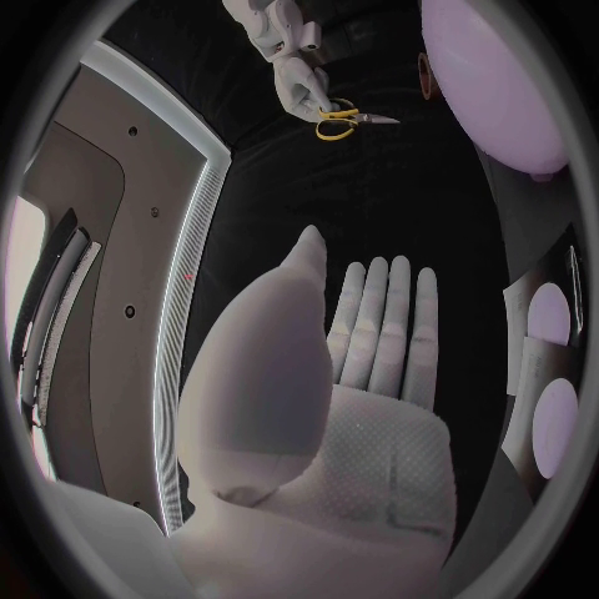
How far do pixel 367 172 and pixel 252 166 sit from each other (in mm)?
946

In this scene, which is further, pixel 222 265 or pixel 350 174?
pixel 222 265

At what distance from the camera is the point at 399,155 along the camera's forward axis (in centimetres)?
56.2

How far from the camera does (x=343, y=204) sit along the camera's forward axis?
0.663 metres

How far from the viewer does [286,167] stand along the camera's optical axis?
3.087 feet

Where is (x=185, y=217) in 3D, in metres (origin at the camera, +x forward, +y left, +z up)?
(1.113, 0.935, 0.528)

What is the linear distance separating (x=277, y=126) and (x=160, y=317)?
4.933 ft

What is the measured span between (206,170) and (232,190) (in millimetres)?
332

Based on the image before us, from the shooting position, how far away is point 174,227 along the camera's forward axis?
1045mm

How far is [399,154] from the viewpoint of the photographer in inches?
22.11

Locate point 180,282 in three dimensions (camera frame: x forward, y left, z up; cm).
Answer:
(111.3, 94.2, 10.6)

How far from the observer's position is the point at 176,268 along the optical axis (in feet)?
3.562

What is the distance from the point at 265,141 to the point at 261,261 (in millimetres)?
944

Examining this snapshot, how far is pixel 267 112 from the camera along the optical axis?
3.416 ft

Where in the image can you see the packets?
(549,362)

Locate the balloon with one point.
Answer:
(499,75)

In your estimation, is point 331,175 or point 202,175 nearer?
point 331,175

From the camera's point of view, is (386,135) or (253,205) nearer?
(386,135)

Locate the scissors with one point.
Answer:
(343,121)

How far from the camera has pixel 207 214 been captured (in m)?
1.263
